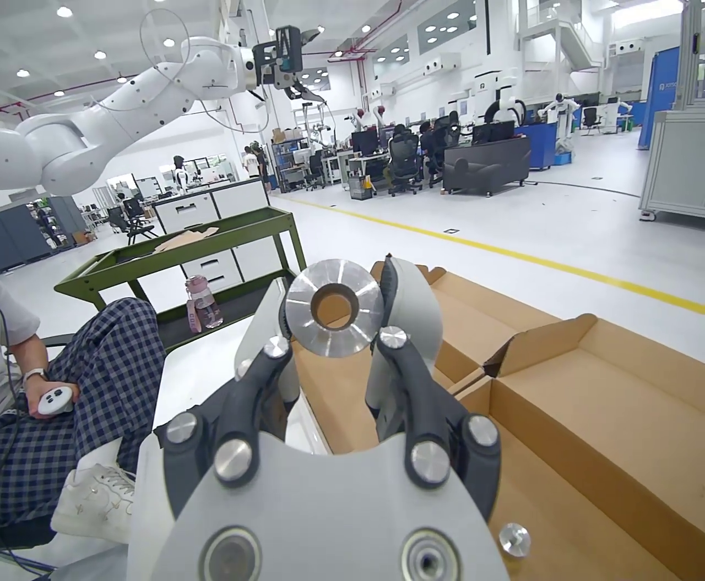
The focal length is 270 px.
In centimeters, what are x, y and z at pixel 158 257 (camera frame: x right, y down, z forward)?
(-54.8, -7.4, 78.2)

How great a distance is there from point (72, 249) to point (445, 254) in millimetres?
6438

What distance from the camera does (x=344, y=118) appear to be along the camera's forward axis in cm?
616.8

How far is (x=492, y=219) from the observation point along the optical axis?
8.702 feet

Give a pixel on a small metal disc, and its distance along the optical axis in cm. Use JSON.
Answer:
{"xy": [514, 538], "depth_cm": 19.9}

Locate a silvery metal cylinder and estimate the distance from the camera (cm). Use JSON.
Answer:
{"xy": [353, 329], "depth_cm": 11.0}

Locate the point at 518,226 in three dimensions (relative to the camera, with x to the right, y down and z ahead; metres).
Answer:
(1.651, -0.521, 2.370)

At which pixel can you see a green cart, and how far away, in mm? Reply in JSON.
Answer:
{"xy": [182, 254], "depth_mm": 805}

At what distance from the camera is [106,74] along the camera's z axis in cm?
498.9

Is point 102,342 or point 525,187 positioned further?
point 525,187

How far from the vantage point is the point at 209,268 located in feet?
6.54

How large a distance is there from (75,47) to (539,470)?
7.34 metres

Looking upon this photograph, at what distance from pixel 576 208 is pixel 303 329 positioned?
351.0 centimetres

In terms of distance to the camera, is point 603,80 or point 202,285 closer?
point 202,285

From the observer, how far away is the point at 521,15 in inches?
176.42

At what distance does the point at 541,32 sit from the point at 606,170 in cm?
321.8

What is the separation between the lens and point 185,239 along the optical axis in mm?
920

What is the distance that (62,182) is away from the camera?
423 millimetres

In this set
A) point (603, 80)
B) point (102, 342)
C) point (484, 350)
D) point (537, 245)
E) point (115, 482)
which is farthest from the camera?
point (603, 80)

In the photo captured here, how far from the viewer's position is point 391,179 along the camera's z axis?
15.190ft
